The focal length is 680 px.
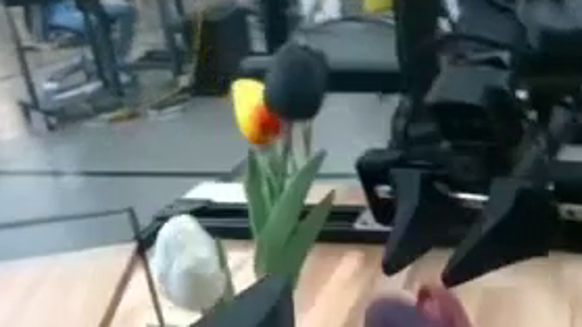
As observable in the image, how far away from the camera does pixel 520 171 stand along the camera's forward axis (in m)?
0.426

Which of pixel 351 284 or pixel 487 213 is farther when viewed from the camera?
pixel 351 284

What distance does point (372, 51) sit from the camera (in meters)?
1.270

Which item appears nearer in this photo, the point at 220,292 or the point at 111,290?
the point at 220,292

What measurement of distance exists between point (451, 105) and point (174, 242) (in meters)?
0.210

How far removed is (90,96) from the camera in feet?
15.988

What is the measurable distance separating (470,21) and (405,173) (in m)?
0.159

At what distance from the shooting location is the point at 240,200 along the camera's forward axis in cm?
103.8

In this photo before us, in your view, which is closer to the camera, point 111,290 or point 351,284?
point 111,290

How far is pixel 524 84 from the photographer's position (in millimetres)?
453

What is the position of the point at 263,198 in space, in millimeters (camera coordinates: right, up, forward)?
(-16, -23, 434)

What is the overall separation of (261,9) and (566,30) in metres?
0.804

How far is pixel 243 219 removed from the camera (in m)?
0.972

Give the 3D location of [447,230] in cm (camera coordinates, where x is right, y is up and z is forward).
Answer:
(11.1, -4.7, 46.7)

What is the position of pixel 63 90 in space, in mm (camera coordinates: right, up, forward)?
(-1535, 496, 4915)

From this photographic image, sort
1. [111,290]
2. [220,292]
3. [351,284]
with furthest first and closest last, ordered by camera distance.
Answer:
[351,284] → [111,290] → [220,292]

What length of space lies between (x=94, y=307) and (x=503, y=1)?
39.8 cm

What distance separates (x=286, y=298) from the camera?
10.0 centimetres

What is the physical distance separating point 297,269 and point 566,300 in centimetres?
40.1

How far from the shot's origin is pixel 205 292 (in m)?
0.325

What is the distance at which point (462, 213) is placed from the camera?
0.467 metres

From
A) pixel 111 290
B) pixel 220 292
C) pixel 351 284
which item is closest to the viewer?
pixel 220 292
